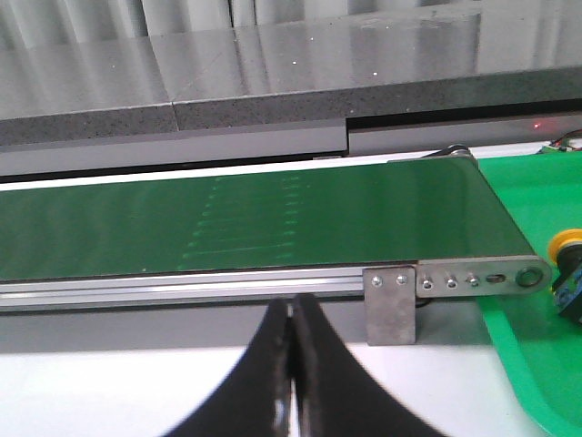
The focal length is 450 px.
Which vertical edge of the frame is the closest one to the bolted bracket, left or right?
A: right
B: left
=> A
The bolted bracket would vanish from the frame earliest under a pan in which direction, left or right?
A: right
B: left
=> B
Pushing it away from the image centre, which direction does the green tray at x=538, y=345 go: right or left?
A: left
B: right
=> B
